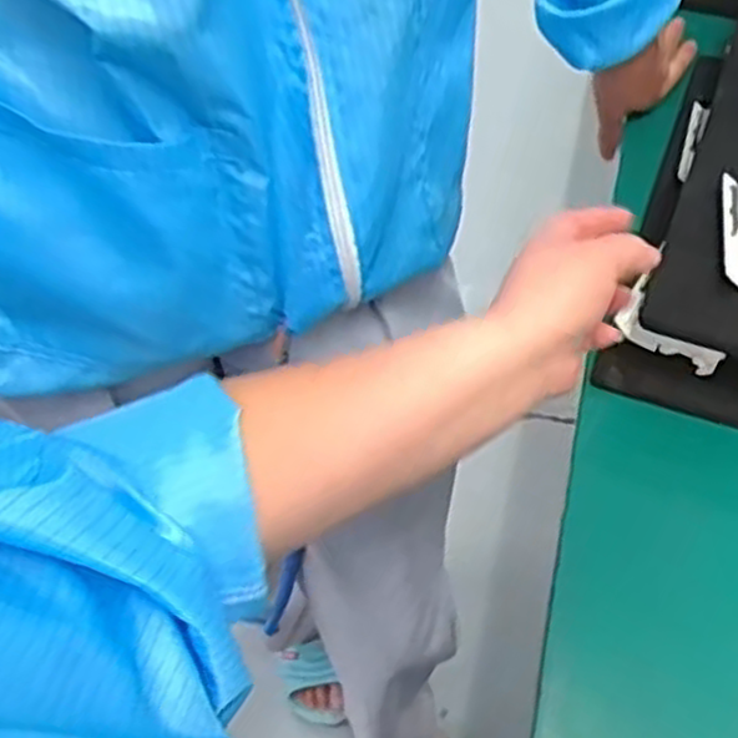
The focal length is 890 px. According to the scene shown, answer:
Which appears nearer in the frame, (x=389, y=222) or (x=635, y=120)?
(x=389, y=222)

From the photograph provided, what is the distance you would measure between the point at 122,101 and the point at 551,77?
93.9 cm

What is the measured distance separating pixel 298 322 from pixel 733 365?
27.0cm

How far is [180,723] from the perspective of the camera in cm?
31.2

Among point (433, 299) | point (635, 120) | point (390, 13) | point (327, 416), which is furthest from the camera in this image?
point (635, 120)

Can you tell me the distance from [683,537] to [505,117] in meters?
0.857

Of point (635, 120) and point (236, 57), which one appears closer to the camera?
point (236, 57)

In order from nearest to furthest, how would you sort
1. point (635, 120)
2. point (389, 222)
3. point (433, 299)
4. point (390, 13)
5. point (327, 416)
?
point (327, 416), point (390, 13), point (389, 222), point (433, 299), point (635, 120)

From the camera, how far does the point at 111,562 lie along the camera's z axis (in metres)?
0.306

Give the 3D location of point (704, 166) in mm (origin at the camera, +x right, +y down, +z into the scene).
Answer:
(219, -129, 586)

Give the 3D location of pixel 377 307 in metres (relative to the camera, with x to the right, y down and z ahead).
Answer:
(0.007, -0.036, 0.579)

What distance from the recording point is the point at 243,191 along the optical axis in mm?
475

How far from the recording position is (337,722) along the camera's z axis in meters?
1.194

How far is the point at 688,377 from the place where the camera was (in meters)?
0.550

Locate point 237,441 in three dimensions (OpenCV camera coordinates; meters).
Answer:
(-0.056, 0.033, 0.393)

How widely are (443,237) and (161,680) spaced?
0.339 metres

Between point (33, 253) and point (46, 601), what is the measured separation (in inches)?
10.13

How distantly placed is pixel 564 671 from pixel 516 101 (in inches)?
37.96

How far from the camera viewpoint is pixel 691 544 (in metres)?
0.524

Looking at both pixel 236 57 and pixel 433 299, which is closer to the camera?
pixel 236 57

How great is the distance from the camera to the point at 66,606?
30.3 centimetres

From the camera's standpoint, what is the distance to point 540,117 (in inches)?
50.81

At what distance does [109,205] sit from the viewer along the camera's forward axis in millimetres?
475
